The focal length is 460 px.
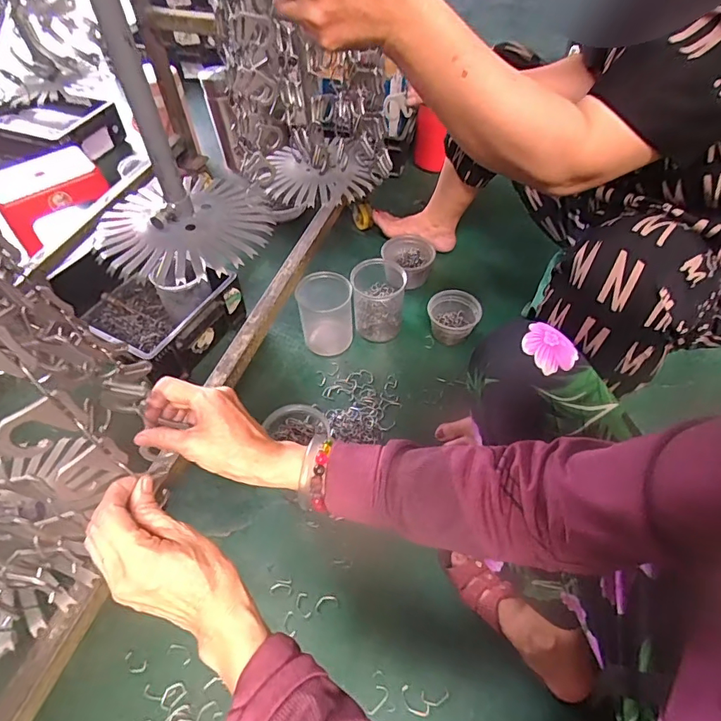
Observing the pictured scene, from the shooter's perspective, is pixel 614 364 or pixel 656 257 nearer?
pixel 656 257

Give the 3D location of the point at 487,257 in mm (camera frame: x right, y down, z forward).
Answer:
(288, -232, 1046)

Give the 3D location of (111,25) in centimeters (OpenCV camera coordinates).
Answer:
(-21.0, -28.2, 38.7)

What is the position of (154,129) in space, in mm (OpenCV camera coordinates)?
(-205, -231, 459)

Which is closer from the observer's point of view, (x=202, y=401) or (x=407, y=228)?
(x=202, y=401)

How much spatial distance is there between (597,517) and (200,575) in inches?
10.45

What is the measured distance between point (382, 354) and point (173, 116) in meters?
0.774

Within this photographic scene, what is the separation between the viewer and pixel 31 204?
3.487 feet

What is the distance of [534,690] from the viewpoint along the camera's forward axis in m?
0.572

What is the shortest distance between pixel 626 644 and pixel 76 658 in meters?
0.661

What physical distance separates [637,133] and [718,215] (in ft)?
0.731

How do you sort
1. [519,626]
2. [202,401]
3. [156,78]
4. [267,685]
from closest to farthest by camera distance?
[267,685], [202,401], [519,626], [156,78]

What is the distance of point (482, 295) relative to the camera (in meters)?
1.077

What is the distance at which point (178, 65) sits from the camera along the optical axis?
1620 mm

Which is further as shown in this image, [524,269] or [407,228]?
[407,228]

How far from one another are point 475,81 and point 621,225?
185mm

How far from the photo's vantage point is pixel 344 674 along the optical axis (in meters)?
0.603

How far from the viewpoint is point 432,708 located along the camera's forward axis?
57.5 centimetres

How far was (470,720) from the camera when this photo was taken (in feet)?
1.857

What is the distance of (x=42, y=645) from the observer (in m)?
0.482

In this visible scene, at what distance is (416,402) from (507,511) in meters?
0.514

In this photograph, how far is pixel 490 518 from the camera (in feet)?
1.150

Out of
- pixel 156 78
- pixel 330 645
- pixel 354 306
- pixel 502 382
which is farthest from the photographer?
pixel 156 78
